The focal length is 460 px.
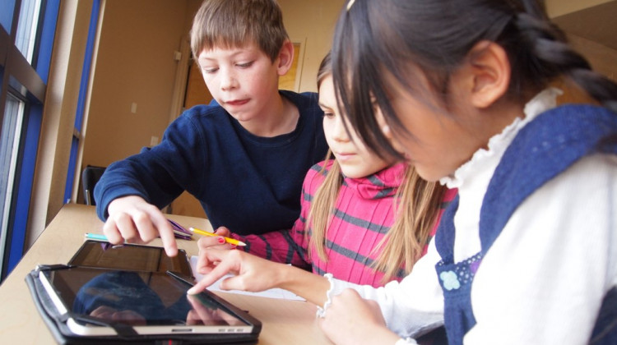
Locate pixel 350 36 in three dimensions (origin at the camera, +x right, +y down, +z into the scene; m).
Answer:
(0.04, -0.14, 0.48)

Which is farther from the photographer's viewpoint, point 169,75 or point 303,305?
point 169,75

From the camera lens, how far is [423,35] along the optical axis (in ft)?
1.43

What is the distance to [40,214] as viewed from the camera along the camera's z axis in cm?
164

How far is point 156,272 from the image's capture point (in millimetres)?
689

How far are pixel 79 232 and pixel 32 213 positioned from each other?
72cm

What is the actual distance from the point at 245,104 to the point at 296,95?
301 millimetres

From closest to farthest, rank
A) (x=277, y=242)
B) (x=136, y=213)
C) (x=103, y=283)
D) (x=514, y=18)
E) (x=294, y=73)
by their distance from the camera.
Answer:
(x=514, y=18) → (x=103, y=283) → (x=136, y=213) → (x=277, y=242) → (x=294, y=73)

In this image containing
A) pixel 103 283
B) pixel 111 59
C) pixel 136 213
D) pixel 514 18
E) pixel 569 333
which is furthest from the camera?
pixel 111 59

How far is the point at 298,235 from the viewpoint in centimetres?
116

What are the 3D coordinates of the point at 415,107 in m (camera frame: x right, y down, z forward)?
(0.10, -0.06, 0.45)

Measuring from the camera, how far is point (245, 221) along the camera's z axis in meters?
1.25

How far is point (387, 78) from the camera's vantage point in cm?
45

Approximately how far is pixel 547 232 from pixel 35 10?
1815 millimetres

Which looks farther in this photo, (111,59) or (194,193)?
(111,59)

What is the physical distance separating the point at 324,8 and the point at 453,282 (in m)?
3.96

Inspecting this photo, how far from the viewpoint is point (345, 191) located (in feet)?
3.52

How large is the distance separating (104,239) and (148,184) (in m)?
0.15

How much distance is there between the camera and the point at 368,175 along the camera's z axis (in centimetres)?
102

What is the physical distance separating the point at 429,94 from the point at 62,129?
5.60 ft

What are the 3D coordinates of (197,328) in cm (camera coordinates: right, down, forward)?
(-11, 16, 47)

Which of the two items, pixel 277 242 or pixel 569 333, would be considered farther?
pixel 277 242

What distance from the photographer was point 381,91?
458mm
